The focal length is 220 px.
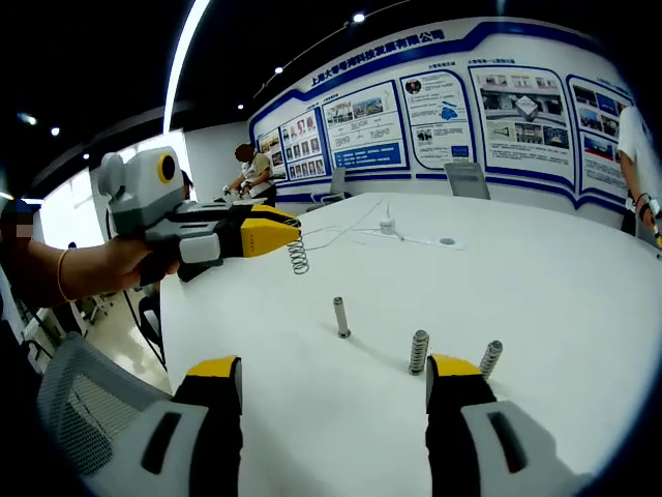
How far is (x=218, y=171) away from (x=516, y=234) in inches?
188.26

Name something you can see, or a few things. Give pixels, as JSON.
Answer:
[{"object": "loose spring", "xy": [298, 254]}]

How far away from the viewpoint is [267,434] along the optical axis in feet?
0.49

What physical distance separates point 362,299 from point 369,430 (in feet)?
0.69

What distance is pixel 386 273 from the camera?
0.40 meters

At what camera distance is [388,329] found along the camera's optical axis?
0.27 metres

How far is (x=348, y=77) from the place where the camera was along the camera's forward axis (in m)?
2.02

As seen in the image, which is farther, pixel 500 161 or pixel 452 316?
pixel 500 161

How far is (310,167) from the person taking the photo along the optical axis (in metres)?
3.20

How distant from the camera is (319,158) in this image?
9.852ft

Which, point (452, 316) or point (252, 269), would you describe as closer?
point (452, 316)

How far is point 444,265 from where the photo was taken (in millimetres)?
383

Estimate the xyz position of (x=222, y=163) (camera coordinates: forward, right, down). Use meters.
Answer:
(3.850, -2.353, -1.963)

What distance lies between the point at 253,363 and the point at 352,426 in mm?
149

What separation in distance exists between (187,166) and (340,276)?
4.54 metres

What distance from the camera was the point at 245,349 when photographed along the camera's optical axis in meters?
0.27

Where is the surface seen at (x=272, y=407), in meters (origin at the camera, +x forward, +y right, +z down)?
(0.182, -0.065, 0.158)

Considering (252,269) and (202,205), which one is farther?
(252,269)
